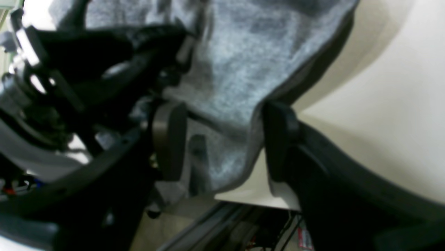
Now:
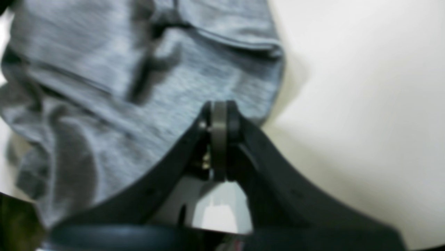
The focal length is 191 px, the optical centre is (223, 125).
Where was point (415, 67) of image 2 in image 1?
out of view
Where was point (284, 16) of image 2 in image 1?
out of view
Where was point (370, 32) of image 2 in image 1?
out of view
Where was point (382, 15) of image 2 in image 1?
out of view
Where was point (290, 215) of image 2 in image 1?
on the gripper
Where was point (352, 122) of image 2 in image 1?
out of view
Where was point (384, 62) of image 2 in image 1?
out of view
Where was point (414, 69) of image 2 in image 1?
out of view
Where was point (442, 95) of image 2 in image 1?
out of view
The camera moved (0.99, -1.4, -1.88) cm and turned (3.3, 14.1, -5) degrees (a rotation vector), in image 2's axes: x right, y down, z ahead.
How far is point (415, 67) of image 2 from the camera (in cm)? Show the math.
In image 1: out of view, so can't triangulate
Depth by eye ≈ 10.7 cm
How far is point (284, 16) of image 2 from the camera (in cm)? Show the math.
In image 1: out of view, so can't triangulate
Depth by eye ≈ 13.1 cm
